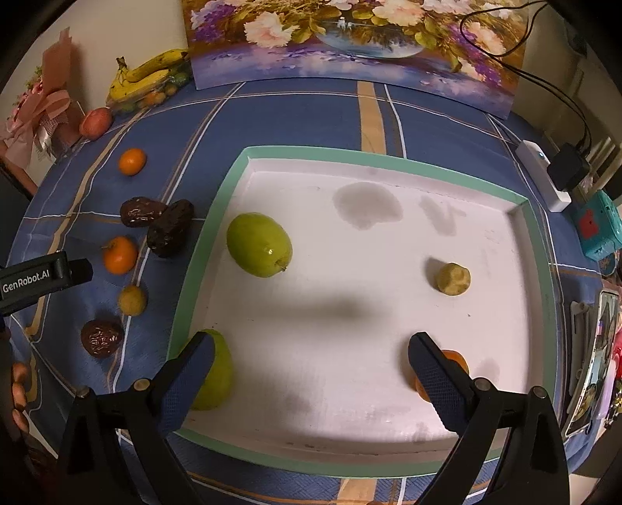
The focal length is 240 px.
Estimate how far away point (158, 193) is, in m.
0.214
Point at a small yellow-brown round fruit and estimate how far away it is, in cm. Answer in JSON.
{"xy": [452, 277], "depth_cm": 14.3}
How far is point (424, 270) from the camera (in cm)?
16.8
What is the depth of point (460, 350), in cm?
14.2
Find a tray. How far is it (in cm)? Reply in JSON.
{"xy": [325, 398], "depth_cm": 13.7}
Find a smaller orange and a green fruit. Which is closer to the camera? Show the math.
Smaller orange: pixel (132, 160), depth ≈ 21.5 cm
Green fruit: pixel (260, 246), depth ≈ 14.2 cm
Comparison: 14.2 < 21.5
Closer to the camera: green fruit
